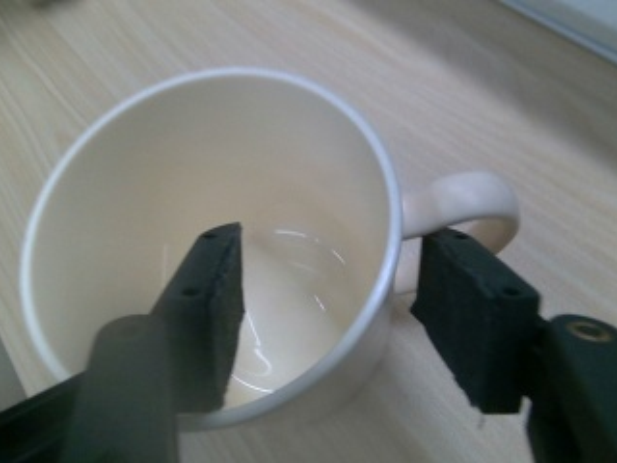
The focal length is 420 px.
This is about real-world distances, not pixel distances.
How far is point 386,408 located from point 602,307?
8.7cm

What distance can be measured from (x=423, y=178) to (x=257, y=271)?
0.083 m

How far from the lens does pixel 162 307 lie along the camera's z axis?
69 millimetres

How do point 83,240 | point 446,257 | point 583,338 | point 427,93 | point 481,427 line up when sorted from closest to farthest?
point 583,338
point 446,257
point 83,240
point 481,427
point 427,93

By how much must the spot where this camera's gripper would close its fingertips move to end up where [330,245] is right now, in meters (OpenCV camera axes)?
(0.004, 0.000, 0.062)

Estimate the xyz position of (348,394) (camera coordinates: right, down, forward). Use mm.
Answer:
(14, 60, 154)

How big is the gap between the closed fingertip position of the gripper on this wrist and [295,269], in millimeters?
66

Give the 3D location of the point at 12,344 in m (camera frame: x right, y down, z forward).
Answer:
(-0.134, 0.051, 0.184)

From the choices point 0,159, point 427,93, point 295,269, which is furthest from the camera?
point 0,159

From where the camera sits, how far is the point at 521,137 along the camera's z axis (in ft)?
0.611

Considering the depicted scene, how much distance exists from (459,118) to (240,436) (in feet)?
0.540

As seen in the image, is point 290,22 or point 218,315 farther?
point 290,22

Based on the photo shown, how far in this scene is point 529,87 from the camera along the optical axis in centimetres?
19.6

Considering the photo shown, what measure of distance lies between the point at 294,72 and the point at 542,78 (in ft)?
0.391

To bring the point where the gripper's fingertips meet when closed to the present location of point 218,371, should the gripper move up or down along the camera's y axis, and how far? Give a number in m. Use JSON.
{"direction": "down", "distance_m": 0.018}

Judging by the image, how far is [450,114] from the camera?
0.196m

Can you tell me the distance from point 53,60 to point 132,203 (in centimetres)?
18.7

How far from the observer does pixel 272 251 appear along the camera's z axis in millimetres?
181

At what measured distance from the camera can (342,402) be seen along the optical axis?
15.5 cm

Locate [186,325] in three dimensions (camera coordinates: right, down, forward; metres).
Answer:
(-0.020, 0.016, 0.069)

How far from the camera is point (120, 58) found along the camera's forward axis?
24.6 centimetres

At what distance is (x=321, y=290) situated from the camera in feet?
0.567

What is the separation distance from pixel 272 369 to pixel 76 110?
0.608 ft

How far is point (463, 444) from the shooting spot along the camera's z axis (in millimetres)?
146

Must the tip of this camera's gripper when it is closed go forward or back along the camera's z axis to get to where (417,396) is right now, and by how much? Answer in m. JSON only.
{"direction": "forward", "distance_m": 0.041}

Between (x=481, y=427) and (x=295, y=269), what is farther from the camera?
(x=295, y=269)

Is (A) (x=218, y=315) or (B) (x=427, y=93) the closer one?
(A) (x=218, y=315)
